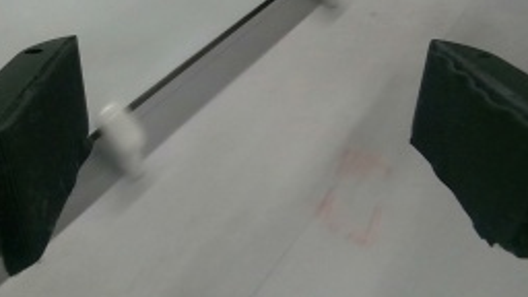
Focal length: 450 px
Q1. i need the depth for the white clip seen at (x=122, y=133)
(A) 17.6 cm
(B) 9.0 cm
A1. A

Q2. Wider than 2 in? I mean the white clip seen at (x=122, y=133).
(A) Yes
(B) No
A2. B

